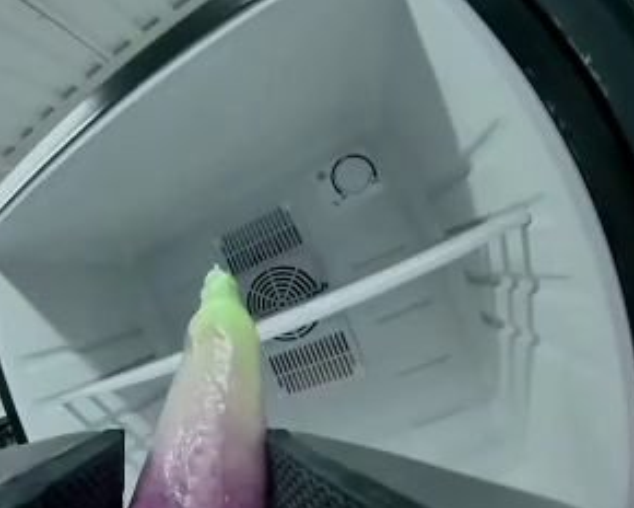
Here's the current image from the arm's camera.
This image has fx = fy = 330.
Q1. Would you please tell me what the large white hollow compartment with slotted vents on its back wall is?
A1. It is the inside of an open fridge or freezer.

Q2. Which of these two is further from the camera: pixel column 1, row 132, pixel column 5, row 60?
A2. pixel column 1, row 132

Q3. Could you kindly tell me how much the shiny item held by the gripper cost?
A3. I'm sorry, but I can't tell its price from the photo.

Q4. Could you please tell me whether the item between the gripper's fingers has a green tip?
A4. Yes, the tip of the held item is light green.

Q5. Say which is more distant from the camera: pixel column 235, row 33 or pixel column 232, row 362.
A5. pixel column 235, row 33

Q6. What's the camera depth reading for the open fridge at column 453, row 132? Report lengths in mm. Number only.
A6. 223

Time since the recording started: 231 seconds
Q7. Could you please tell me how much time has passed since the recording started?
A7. 231 seconds have passed since the recording started.

